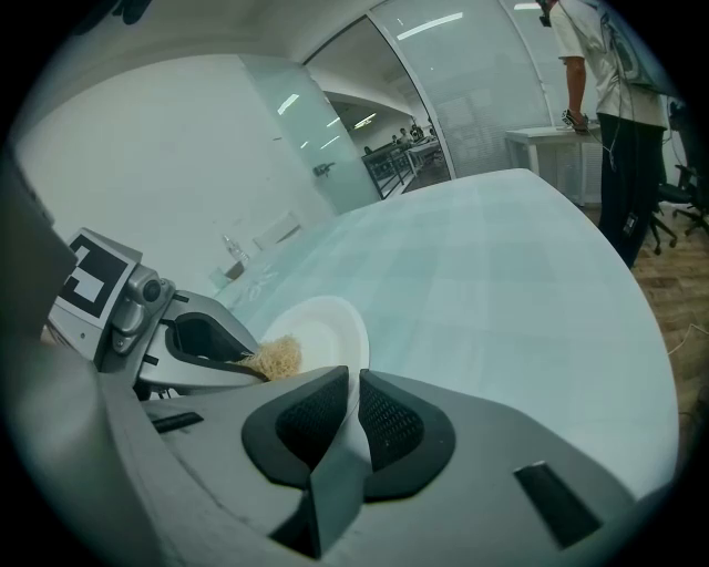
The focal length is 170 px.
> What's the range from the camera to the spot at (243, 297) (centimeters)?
Its depth is about 39.6 cm.
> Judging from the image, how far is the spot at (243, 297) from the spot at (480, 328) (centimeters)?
Roughly 48.8 cm in a straight line.
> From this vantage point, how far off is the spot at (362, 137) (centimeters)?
About 295.6 cm from the camera.
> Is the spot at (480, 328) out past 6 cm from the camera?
Yes.
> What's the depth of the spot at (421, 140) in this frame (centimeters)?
Roughly 324.3 cm from the viewpoint.
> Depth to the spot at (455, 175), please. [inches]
It's roughly 52.5 in from the lens.
